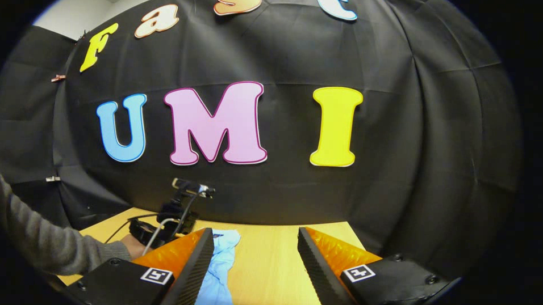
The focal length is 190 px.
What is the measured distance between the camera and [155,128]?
1.894 feet

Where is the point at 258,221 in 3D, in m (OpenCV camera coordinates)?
(-0.050, 0.334, 0.717)

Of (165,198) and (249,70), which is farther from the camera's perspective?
(165,198)

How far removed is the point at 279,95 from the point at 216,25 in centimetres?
40.7

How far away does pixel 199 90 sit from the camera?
1.818 ft

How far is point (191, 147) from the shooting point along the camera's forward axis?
23.66 inches

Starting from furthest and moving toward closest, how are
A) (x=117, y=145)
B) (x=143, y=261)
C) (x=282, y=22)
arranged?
(x=117, y=145)
(x=282, y=22)
(x=143, y=261)

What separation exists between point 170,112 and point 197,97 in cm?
12.3

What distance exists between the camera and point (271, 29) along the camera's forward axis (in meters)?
0.503

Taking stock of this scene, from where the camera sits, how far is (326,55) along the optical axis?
0.523 m

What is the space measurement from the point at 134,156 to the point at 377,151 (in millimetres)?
958

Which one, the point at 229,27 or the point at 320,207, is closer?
the point at 229,27

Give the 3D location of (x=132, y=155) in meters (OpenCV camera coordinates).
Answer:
(-0.568, 0.017, 0.589)

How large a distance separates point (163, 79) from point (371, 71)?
76.6 cm

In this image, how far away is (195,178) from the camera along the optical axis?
0.638m

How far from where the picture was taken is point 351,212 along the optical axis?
0.685 m

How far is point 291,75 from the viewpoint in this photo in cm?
54.5

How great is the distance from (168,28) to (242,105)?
0.529 m

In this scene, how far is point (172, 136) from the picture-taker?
23.17 inches

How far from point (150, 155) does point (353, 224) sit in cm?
91.4

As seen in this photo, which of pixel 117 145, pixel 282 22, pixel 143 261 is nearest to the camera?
pixel 143 261

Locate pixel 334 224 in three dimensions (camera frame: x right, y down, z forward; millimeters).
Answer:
(275, 346, 691)

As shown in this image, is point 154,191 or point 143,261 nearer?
point 143,261
